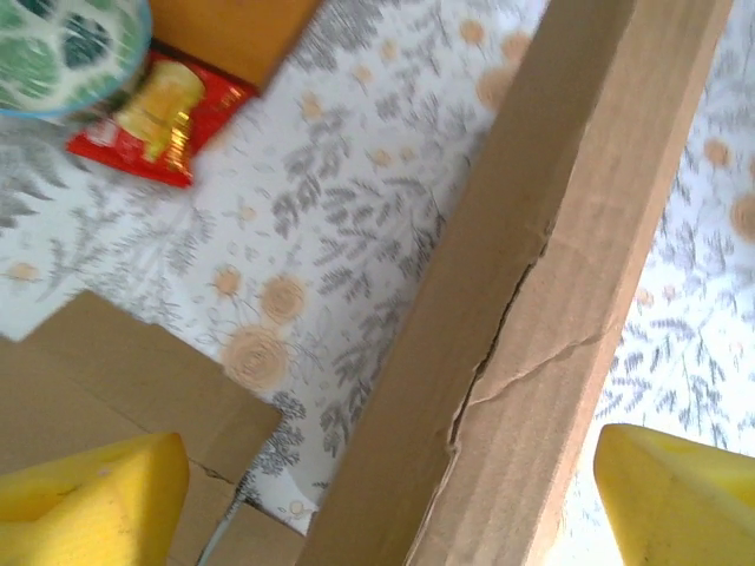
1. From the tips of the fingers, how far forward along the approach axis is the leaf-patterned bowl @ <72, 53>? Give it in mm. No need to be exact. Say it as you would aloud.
Two hundred ninety-one millimetres
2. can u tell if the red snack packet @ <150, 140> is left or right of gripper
Left
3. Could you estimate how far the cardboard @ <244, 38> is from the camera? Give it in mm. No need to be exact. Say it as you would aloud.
Three hundred twenty-two millimetres
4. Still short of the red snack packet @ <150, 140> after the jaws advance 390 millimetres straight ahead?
No
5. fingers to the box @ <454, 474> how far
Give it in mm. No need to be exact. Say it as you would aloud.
Thirty-three millimetres
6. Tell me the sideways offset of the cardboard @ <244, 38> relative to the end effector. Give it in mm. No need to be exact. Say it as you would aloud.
One hundred millimetres to the left
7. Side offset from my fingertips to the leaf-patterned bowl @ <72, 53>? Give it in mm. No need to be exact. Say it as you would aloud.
Two hundred twenty-two millimetres to the left
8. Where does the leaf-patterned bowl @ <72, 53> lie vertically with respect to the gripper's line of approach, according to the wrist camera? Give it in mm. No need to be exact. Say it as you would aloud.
Seventy-eight millimetres up
